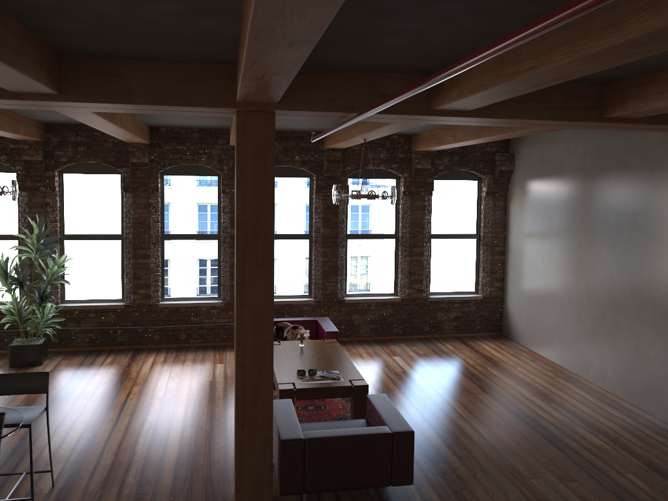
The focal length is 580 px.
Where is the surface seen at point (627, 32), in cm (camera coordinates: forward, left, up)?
(227, -115, 75)

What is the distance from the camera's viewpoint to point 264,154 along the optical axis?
14.3ft

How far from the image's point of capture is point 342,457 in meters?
4.50

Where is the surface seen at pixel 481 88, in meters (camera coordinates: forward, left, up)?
(3.54, -0.91, 0.83)

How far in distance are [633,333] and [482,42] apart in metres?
4.96

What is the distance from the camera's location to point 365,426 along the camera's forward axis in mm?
5246

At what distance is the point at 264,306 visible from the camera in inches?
174

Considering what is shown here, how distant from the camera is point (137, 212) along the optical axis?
8.78m

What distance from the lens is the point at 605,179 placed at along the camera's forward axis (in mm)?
7343

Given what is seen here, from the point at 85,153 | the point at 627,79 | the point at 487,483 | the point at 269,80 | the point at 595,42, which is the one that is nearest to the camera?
the point at 595,42

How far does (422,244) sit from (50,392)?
5840 millimetres

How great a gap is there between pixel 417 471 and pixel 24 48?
14.7ft

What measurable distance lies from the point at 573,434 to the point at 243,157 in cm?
447

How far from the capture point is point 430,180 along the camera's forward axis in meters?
9.58

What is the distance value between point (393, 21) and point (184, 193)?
6.67 meters

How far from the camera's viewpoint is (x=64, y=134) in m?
8.48

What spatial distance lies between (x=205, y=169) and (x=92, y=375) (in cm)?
342

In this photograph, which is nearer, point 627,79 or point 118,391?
point 627,79

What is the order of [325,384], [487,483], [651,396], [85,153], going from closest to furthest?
[487,483] < [325,384] < [651,396] < [85,153]

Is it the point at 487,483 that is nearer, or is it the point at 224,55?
the point at 224,55

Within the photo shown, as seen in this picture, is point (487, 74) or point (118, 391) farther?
point (118, 391)

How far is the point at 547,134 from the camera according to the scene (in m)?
8.66

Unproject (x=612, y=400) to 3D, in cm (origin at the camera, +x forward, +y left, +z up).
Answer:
(697, -336, -213)
